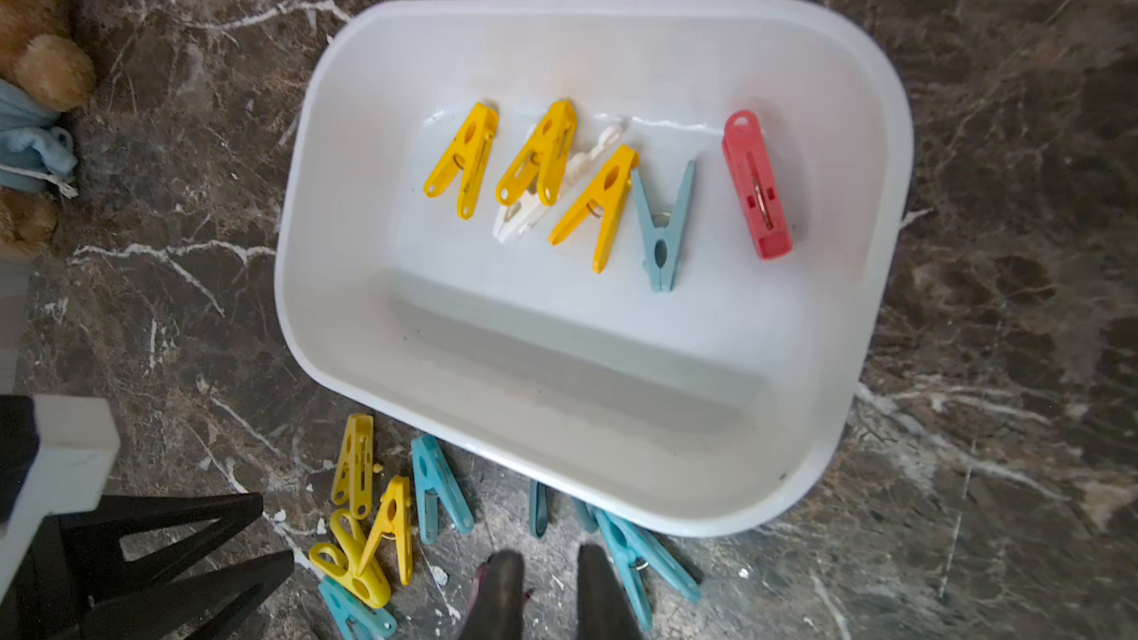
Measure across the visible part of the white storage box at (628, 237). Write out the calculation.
True span ≈ 24.3 cm
Edge pixels: (295, 144), (878, 307)
Apparent span = √((878 - 295)² + (307 - 144)²) = 605 px
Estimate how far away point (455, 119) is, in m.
0.25
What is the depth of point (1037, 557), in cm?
16.1
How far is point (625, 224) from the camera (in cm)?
21.6
